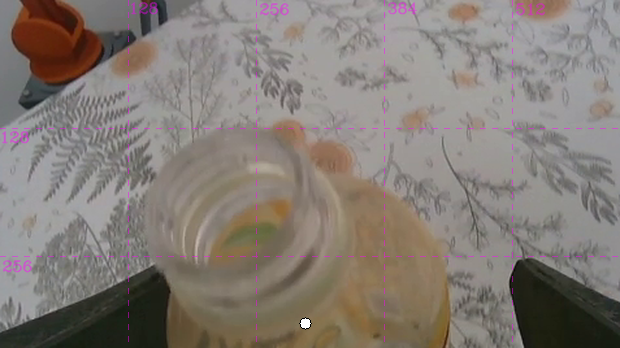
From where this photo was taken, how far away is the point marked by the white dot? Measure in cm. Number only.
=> 8.9
